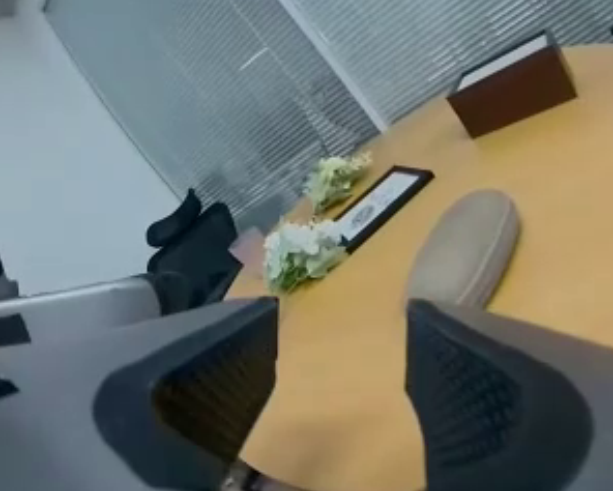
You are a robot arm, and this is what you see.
1. Find any case. Give the pixel, then the depth in mm.
(466, 247), 263 mm
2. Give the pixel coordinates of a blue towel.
I don't see any blue towel in this image.
